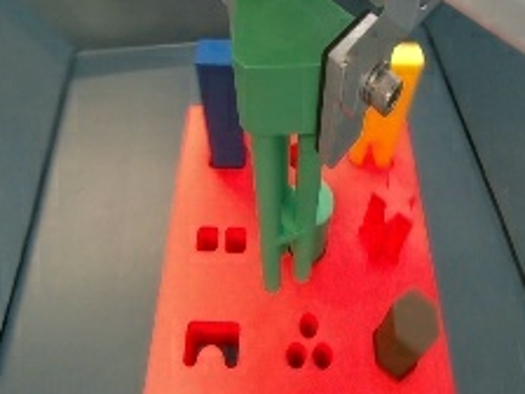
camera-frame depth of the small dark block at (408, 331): ~238 mm
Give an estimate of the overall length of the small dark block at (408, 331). ~52 mm
